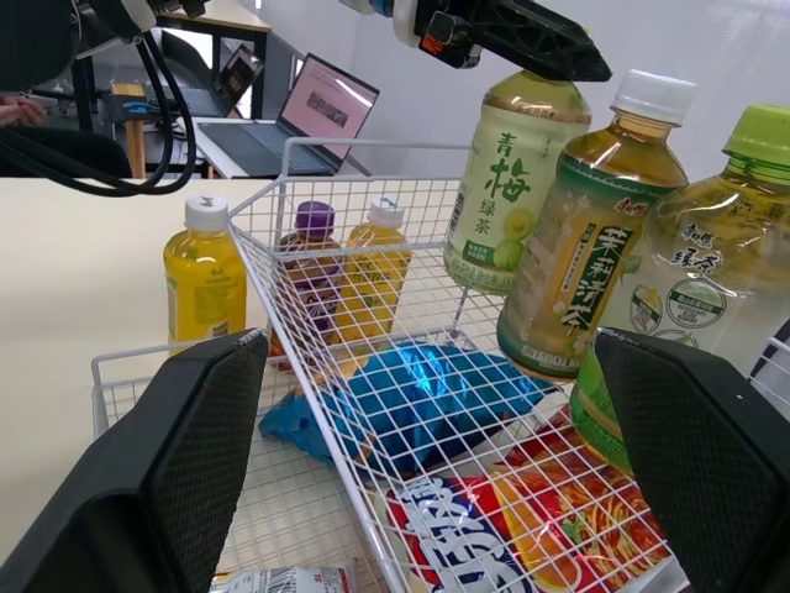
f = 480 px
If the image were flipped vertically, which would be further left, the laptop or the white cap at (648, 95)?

the laptop

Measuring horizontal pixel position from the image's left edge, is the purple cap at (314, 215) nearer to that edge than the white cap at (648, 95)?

yes

